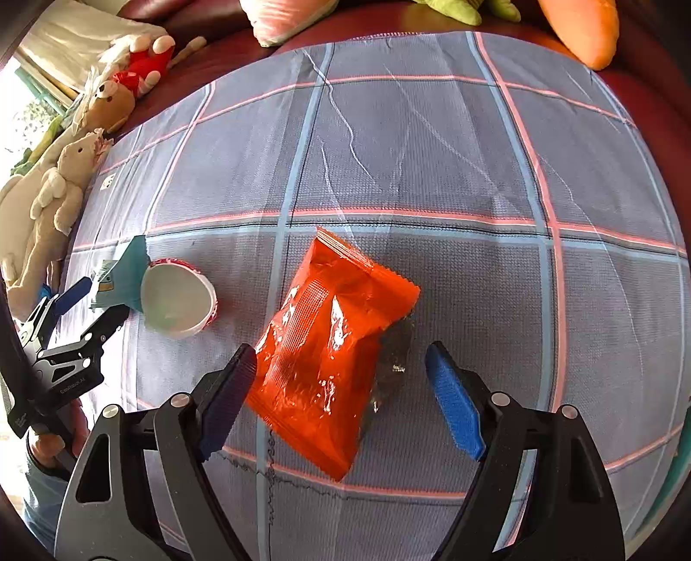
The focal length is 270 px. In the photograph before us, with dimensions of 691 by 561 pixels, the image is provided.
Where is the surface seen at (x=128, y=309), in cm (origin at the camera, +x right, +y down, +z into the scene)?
(-18.1, 2.6, 17.3)

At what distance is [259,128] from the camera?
20.5 centimetres

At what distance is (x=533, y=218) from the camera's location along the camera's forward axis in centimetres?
12.9

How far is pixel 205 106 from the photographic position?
25.3 centimetres

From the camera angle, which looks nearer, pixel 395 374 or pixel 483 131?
pixel 395 374

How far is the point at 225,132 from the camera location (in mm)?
220

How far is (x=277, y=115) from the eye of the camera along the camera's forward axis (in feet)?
0.670

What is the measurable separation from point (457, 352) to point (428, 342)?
0.055ft

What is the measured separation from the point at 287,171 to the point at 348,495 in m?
0.219

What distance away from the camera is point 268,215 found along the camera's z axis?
0.174 meters

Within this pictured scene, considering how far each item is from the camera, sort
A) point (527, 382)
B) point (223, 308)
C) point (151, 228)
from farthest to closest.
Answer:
point (151, 228), point (223, 308), point (527, 382)

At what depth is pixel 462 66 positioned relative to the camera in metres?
0.172

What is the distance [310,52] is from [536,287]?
12.75 inches

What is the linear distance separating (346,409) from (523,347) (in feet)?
0.323

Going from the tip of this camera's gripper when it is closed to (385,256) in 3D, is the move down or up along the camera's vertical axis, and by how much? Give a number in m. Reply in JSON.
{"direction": "up", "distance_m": 0.049}

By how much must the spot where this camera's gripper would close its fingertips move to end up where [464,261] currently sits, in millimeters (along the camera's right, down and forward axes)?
(67, -46, 6)

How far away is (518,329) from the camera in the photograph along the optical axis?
0.119 metres

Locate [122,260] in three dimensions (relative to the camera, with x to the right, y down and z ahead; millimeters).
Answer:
(-167, -14, 152)

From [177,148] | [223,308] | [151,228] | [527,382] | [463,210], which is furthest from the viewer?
[177,148]

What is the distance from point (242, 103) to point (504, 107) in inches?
10.05

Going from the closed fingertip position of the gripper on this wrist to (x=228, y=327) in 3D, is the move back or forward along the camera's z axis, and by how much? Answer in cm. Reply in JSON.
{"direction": "forward", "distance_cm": 3.2}

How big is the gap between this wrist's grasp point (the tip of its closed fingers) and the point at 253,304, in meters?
0.067

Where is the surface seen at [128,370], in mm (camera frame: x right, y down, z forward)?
(-201, 87, 181)

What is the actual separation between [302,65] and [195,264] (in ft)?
0.778

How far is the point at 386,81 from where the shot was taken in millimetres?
185

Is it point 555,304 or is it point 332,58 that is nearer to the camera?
point 555,304

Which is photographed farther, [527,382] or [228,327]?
[228,327]
